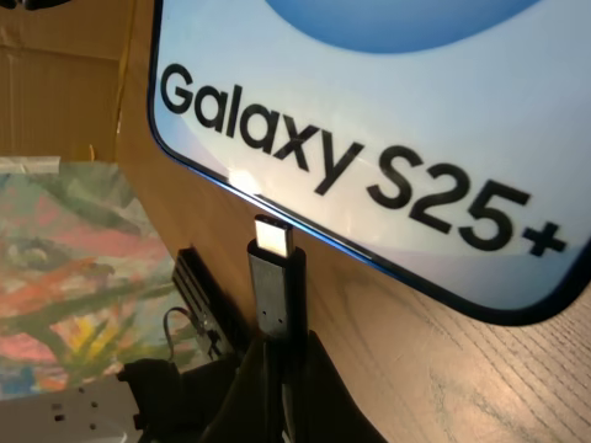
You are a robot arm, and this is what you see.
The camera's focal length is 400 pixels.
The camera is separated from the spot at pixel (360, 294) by 0.352 metres.
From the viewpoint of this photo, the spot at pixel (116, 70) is 0.714 metres away.
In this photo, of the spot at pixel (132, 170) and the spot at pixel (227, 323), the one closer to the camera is the spot at pixel (227, 323).
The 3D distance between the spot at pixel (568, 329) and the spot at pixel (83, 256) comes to 0.972 metres.
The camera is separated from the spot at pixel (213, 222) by 0.527 metres.
